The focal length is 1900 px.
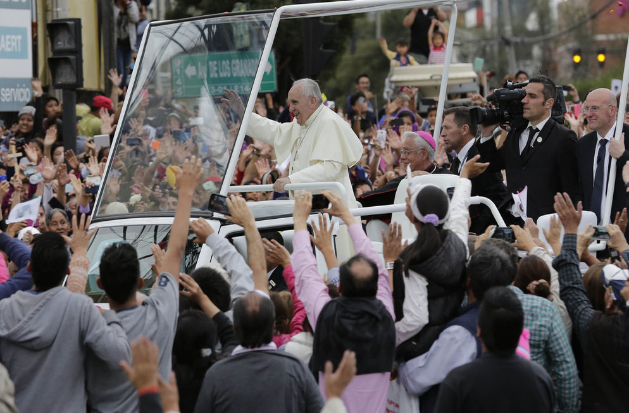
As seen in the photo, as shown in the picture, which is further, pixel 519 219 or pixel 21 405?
pixel 519 219

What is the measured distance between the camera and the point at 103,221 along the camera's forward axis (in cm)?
1313

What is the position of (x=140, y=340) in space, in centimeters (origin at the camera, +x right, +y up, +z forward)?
(-61, -47, 665)

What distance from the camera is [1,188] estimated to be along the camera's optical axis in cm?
1358

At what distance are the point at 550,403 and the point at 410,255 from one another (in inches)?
65.3

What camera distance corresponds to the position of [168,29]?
1430cm

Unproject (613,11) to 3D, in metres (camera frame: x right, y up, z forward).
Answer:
(2.60, 1.70, 16.47)

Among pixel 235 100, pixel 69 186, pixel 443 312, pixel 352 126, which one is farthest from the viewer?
pixel 352 126

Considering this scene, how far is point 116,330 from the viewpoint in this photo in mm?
8516

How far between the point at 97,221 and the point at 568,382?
4890 millimetres

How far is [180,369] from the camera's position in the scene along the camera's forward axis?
8984mm

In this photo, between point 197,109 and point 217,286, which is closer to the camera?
point 217,286

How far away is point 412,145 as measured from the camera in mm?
15219

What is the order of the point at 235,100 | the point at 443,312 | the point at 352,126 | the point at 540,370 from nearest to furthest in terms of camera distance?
the point at 540,370, the point at 443,312, the point at 235,100, the point at 352,126

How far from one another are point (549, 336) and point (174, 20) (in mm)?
5891

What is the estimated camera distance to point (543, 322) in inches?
363

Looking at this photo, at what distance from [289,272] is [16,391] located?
93.3 inches

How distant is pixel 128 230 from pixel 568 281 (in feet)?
13.0

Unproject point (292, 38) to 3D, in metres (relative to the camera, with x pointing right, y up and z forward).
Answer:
(-0.49, 3.74, 42.31)

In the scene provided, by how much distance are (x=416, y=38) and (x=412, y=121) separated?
24.2 ft

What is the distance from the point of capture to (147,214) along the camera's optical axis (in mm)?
12969

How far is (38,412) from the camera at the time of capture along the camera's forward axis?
849 cm

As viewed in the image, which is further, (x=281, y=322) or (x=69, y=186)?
(x=69, y=186)
